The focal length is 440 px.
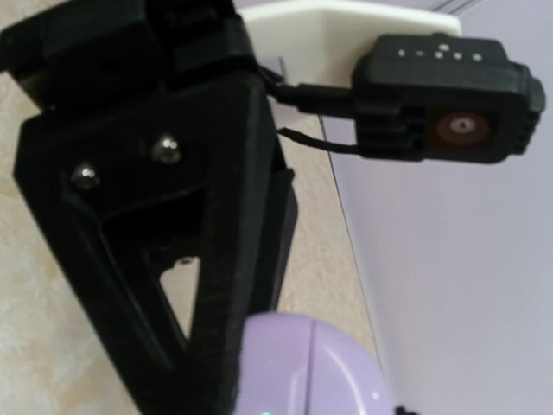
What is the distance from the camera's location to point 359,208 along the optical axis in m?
0.819

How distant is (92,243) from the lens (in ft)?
0.322

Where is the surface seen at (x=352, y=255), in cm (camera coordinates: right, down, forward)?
(13.7, 8.2, 74.8)

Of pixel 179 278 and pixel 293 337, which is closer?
pixel 293 337

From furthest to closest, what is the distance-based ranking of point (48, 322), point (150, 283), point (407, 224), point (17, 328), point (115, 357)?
point (407, 224)
point (48, 322)
point (17, 328)
point (150, 283)
point (115, 357)

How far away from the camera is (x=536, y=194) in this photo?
2.010ft

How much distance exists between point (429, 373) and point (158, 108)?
682 millimetres

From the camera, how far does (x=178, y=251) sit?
13.2 cm

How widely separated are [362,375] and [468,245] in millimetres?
649

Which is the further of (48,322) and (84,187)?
(48,322)

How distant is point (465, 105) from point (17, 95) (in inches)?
15.69

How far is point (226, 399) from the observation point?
0.084 meters

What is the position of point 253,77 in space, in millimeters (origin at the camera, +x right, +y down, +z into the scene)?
(-4, -30, 98)

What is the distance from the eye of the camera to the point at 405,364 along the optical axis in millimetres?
682

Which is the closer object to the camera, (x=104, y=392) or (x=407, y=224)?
(x=104, y=392)

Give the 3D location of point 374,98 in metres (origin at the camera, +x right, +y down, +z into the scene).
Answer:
(0.028, -0.029, 0.115)

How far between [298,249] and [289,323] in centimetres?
53.7

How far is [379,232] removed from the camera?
0.777m

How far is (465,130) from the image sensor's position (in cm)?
11.9

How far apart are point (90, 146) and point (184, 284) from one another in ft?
1.174

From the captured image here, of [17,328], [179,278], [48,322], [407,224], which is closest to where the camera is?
[17,328]

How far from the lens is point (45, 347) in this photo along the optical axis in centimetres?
30.6

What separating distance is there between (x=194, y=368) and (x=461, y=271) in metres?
0.661
